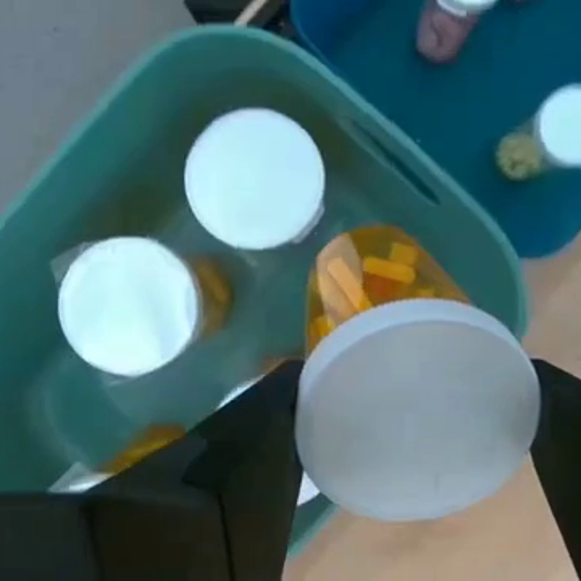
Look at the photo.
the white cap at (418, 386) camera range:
9.0 centimetres
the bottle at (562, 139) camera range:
17.7 centimetres
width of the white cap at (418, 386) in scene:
4.3 centimetres
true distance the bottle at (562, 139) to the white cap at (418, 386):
12.5 centimetres
